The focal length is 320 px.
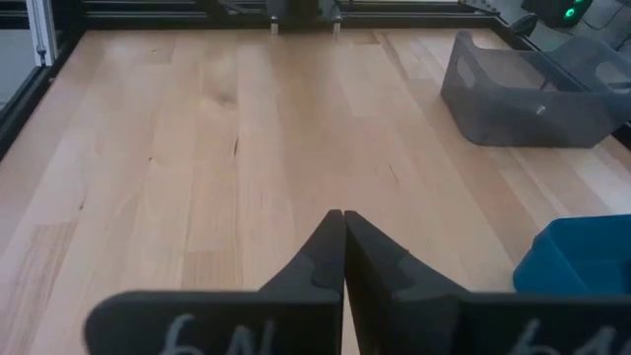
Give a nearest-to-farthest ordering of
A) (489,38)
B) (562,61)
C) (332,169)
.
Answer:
(332,169), (562,61), (489,38)

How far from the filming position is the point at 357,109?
1.366 feet

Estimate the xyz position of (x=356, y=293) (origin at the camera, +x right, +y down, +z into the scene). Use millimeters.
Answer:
(11, 32, 87)

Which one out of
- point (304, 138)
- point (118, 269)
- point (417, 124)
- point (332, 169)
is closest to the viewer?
point (118, 269)

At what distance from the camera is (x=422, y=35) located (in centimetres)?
57.4

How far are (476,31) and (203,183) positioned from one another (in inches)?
22.79

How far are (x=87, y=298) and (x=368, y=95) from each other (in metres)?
0.38

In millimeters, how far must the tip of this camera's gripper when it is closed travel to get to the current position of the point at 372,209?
208

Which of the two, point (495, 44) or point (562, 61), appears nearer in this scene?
point (562, 61)

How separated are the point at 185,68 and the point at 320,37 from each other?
22.8 cm

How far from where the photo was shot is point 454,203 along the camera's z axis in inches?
12.75

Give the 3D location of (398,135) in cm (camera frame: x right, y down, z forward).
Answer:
(10.0, -4.9, 38.8)

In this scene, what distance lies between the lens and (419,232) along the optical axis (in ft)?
0.98

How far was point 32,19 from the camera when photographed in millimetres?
427

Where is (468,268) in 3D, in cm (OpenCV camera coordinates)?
(13.3, 8.1, 27.8)

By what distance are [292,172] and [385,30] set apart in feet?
1.27

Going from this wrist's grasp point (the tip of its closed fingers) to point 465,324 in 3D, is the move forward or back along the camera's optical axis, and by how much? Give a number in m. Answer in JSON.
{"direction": "back", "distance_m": 0.071}

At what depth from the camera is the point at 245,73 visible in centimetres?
45.4

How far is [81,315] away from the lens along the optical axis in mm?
229

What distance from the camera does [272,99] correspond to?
418 mm

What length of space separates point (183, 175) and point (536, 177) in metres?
0.38

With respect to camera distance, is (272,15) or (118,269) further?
(272,15)

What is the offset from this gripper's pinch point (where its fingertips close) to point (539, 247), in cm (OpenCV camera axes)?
(15.8, 3.5, 13.0)

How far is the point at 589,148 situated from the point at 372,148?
279 millimetres

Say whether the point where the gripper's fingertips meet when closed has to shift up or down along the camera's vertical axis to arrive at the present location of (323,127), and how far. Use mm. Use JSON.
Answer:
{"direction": "up", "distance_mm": 77}

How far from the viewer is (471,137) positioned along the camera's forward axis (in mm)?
385

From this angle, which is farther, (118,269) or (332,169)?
(332,169)
